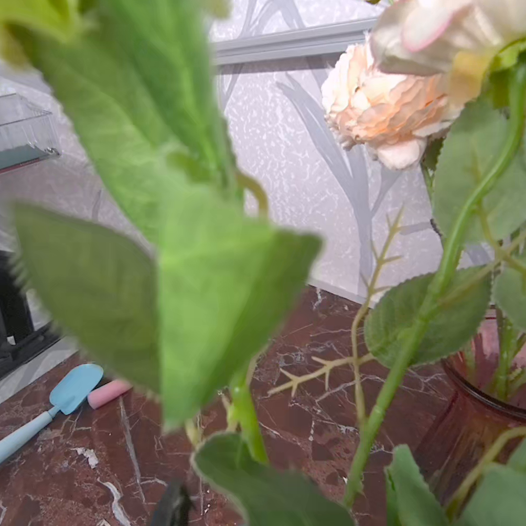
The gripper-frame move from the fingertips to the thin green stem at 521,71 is 8.6 centimetres to the right, 9.6 centimetres up and 6.4 centimetres forward.
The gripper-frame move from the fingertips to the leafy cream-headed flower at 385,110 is 9.3 centimetres to the right, 8.3 centimetres up and 19.2 centimetres forward.
